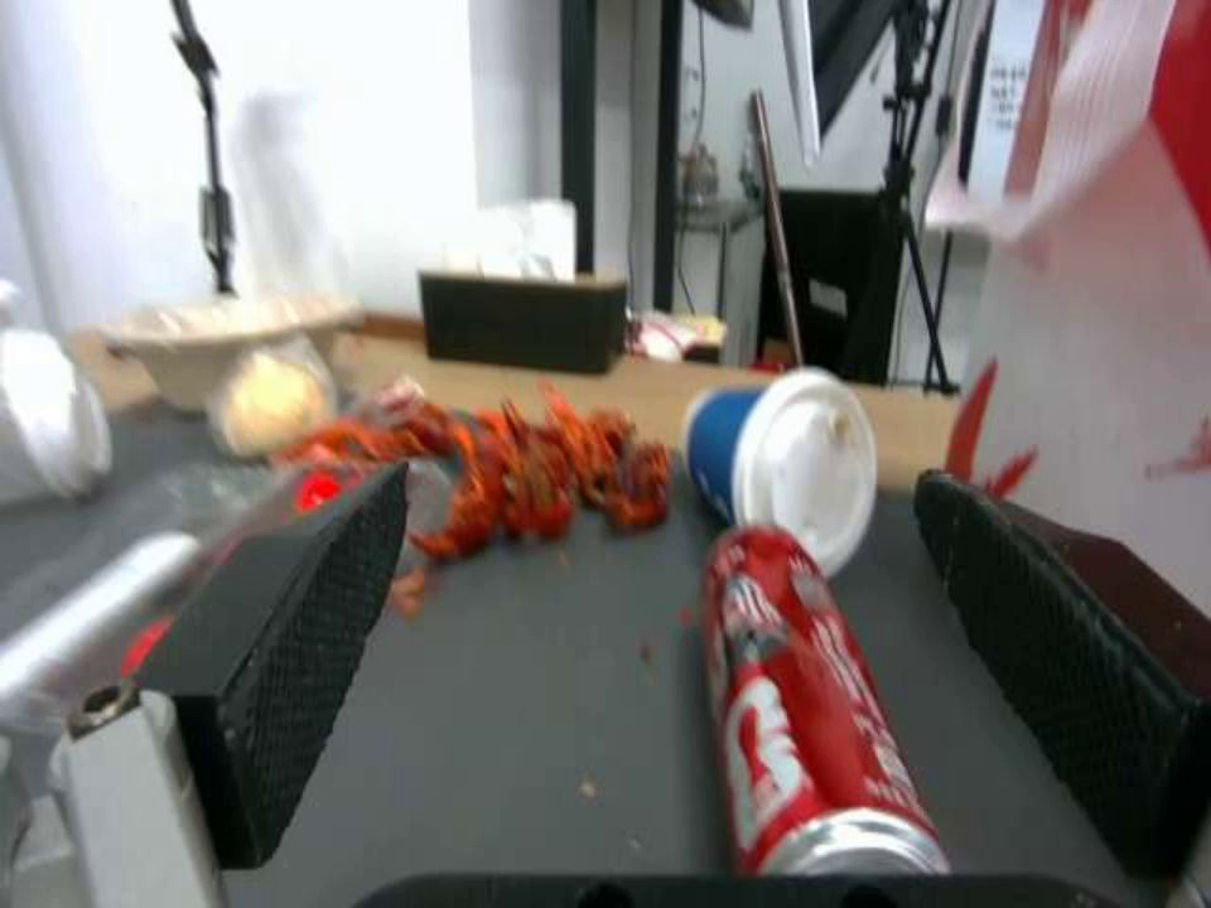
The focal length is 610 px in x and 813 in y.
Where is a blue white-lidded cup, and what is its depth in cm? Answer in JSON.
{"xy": [783, 452], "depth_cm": 32.4}
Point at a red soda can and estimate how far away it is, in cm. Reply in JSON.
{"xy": [821, 796], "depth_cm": 16.6}
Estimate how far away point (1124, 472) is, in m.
0.21
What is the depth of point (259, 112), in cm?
84.5
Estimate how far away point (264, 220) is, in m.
0.89
